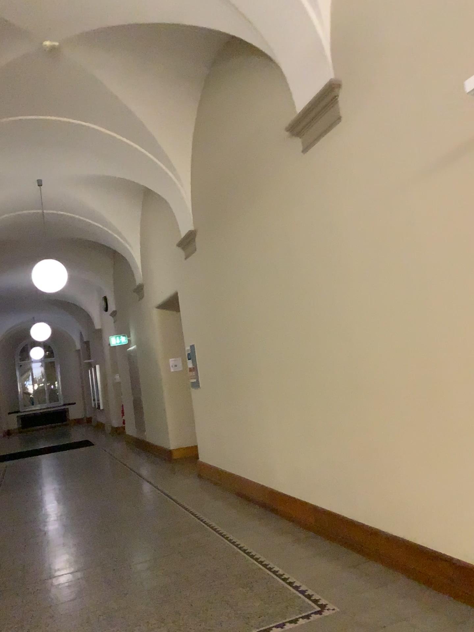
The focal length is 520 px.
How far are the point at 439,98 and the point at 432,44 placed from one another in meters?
0.30

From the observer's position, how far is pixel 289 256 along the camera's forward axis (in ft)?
14.6

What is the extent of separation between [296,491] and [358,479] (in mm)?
1028

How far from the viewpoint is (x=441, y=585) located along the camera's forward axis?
118 inches

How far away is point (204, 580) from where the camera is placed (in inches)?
142

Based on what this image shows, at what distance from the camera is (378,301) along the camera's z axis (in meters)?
3.40

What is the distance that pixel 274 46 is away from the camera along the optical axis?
3953 mm

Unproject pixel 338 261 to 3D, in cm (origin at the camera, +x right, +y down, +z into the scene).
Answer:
(74, -34, 378)

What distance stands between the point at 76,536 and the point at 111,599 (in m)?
1.49

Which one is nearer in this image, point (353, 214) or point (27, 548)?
point (353, 214)

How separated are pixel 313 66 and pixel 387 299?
187 centimetres

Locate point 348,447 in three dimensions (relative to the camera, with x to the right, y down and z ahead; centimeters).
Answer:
(83, 102, 386)

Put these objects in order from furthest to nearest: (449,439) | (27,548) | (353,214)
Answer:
(27,548)
(353,214)
(449,439)

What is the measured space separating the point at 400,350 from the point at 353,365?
0.54m

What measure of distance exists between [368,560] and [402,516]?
1.70 feet

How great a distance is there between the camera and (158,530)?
4801mm

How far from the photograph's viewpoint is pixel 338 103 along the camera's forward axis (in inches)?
143

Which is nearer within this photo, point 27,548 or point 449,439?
point 449,439

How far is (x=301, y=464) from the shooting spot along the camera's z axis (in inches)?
179

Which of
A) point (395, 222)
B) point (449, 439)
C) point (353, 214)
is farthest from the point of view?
point (353, 214)

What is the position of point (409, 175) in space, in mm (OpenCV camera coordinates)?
(1002, -771, 3020)

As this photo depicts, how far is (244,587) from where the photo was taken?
3398 millimetres
